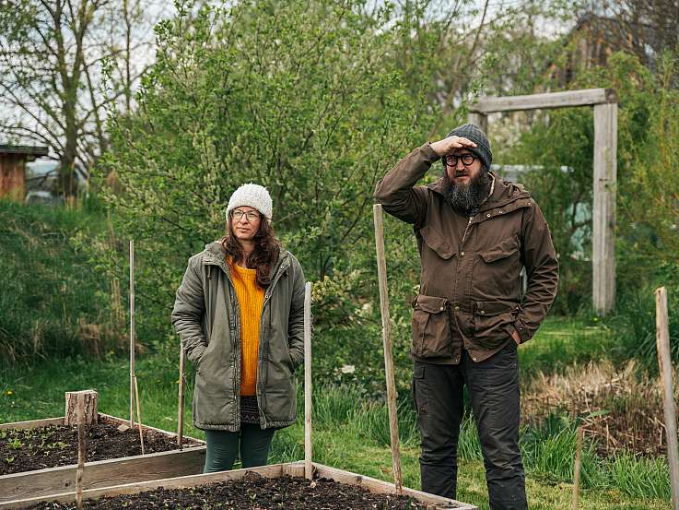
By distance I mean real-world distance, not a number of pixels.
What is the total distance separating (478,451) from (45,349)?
16.4 ft

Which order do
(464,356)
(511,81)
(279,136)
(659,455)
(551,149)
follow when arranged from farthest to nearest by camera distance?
(511,81) > (551,149) > (279,136) > (659,455) > (464,356)

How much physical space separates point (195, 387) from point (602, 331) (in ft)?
21.2

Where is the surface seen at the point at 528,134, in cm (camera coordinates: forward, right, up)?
(1309, 264, 169)

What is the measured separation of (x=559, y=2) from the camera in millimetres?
15026

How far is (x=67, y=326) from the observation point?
371 inches

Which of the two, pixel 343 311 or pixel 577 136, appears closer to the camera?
pixel 343 311

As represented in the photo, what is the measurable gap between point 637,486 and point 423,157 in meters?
2.24

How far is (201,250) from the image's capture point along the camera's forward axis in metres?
7.29

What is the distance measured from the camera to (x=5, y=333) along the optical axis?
8.63m

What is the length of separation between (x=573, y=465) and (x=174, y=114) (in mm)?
3831

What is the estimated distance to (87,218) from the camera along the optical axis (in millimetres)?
12113

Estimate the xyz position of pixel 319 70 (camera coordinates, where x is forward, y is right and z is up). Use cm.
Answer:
(720, -16, 141)

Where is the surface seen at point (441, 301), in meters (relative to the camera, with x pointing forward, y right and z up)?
(3.85, 0.42, -0.19)

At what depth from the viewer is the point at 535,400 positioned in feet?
22.4

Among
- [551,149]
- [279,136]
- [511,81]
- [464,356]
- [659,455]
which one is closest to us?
[464,356]

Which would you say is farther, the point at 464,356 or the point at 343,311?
the point at 343,311

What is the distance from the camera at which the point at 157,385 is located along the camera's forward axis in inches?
322

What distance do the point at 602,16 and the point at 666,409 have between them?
15.9 meters

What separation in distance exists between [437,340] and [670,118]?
5.49 m

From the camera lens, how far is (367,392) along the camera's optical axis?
714 cm

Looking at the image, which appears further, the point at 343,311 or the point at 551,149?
the point at 551,149

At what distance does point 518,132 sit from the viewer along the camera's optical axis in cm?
1426
